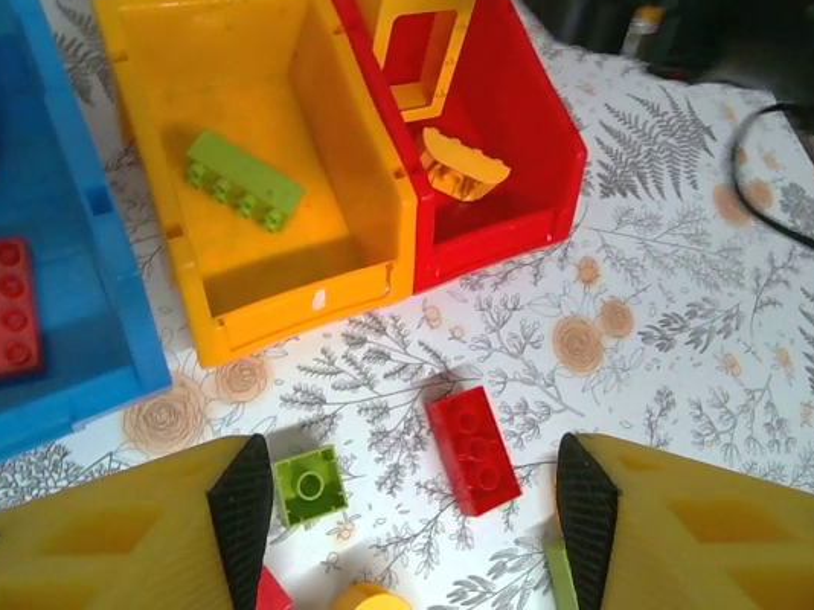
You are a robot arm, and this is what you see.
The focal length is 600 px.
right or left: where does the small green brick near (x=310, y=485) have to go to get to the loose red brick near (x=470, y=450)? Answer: right
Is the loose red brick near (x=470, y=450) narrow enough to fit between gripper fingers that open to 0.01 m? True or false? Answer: false
